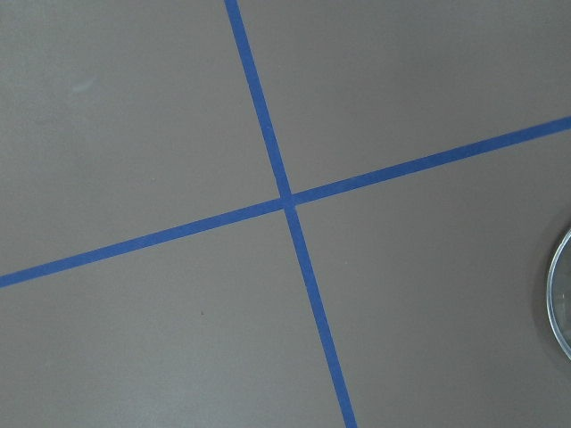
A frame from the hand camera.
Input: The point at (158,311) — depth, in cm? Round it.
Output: 41 cm
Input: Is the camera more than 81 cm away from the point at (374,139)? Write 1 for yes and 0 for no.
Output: 0
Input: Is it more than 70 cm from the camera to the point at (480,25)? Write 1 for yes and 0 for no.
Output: 0
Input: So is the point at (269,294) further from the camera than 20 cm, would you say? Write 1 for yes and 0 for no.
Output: 1
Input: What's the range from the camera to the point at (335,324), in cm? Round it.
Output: 40 cm
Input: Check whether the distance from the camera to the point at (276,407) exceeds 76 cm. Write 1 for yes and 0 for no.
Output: 0
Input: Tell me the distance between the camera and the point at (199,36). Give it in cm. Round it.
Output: 39 cm
